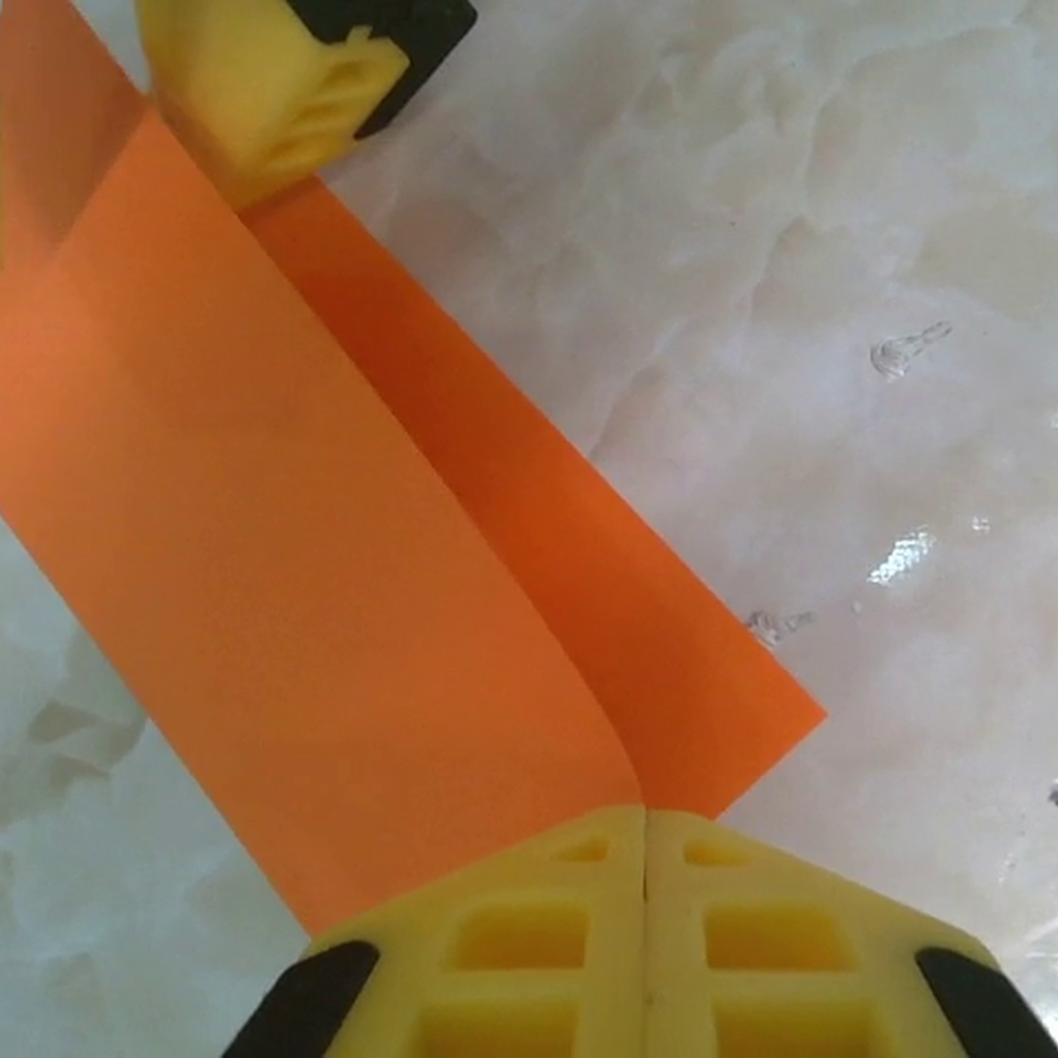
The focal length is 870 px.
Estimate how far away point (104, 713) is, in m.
0.170
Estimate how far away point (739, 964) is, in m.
0.072
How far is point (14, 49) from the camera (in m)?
0.138
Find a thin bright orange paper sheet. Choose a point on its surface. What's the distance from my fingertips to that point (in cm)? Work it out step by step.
Where the fingertips would meet: pixel (648, 853), depth ~ 9.4 cm
Thin bright orange paper sheet: pixel (373, 673), depth ~ 13.5 cm
Ahead = object depth - fingertip depth = 13.5 - 9.4 = 4.1 cm
Right of the fingertips ~ -4.2 cm
Down from the fingertips ~ -1.3 cm
Straight-line distance = sqrt(ahead**2 + right**2 + down**2) = sqrt(4.1**2 + (-4.2)**2 + (-1.3)**2) = 6.0 cm
